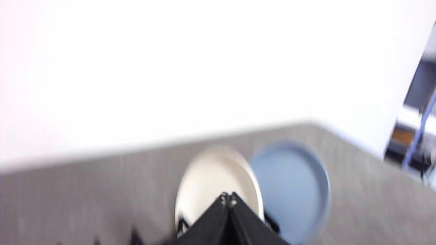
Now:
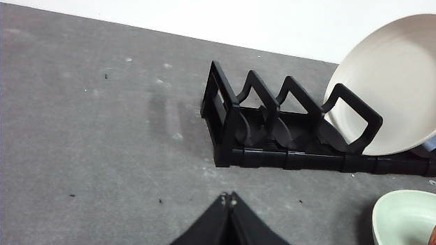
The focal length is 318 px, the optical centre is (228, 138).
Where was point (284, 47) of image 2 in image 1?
[146, 144]
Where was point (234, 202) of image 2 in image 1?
on the gripper
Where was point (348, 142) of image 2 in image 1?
out of view
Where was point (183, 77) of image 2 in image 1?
[41, 237]
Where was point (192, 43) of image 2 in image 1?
[49, 175]
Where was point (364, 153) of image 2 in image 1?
out of view
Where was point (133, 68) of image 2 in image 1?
out of view
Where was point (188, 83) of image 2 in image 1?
out of view
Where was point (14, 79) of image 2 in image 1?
out of view
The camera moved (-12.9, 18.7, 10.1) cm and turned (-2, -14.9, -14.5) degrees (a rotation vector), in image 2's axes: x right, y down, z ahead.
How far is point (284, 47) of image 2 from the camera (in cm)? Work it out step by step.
Match in image 1: (146, 144)
Lens distortion: small
With the camera's turn undone = (146, 144) rotated by (2, 14.9, 14.5) degrees = (232, 123)
Parallax in y = 123 − 47 = 76 px
Pixels from centre = 123 − 138 = -15 px
Depth = (focal length × move down − pixels from centre × move ahead) / parallax = (318 × 18.7 − (-15) × 10.1) / 76 = (5946.6 − (-151.5)) / 76 = 6098.1 / 76 = 80.2 cm
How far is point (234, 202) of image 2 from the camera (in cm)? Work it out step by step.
Match in image 1: it moves with the camera, so can't triangulate
Depth ≈ 11.8 cm
